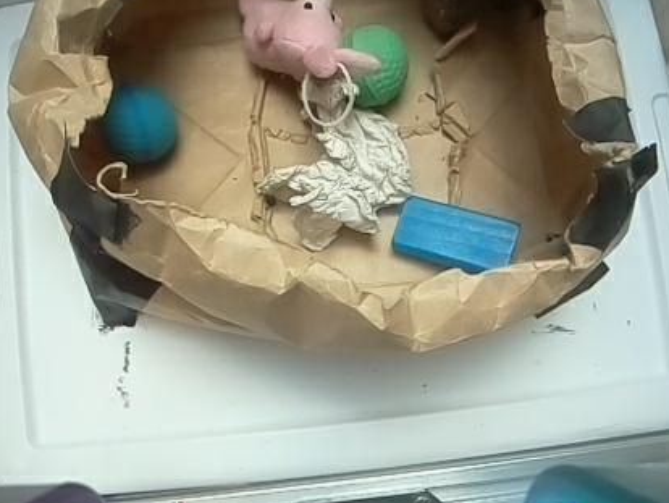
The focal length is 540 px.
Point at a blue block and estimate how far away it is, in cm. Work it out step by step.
Pixel: (458, 233)
Opposite edges: (398, 223), (513, 253)
Size in pixels = √((513 - 398)² + (253 - 223)²) = 119 px
Real size ≈ 6.2 cm
Distance from the camera = focal length × real size / size in pixels = 540 × 6.2 / 119 = 28.1 cm
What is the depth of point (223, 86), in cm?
30.8
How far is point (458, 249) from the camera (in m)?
0.280
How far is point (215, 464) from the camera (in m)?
0.288
